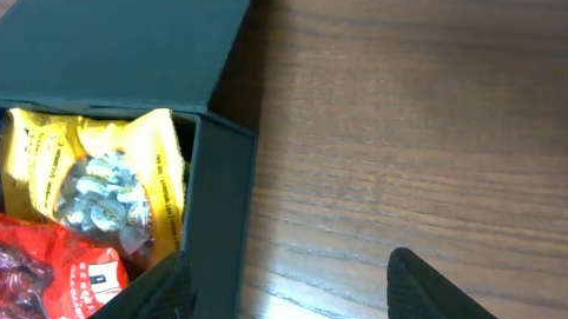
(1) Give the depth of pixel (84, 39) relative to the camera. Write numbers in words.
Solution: Twenty-five centimetres
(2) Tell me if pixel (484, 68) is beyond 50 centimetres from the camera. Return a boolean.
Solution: False
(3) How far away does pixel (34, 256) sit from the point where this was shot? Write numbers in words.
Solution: Twenty-three centimetres
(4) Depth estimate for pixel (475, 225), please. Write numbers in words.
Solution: Twenty-three centimetres
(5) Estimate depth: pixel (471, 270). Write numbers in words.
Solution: Twenty-three centimetres
